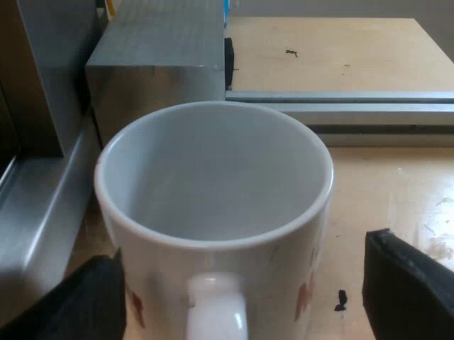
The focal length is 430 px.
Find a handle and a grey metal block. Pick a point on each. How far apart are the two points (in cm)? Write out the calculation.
Handle: pixel (212, 304), depth ~ 12.0 cm
Grey metal block: pixel (157, 64), depth ~ 23.7 cm
Difference in the image plane ~ 10.4 cm
Depth difference = 23.7 - 12.0 = 11.7 cm
Straight-line distance = sqrt(difference in the image plane**2 + depth difference**2) = sqrt(10.4**2 + 11.7**2) = 15.7 cm
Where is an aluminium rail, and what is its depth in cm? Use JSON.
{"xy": [340, 107], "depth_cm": 30.3}
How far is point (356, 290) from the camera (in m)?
0.223
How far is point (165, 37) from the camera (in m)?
0.268
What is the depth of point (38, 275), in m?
0.176
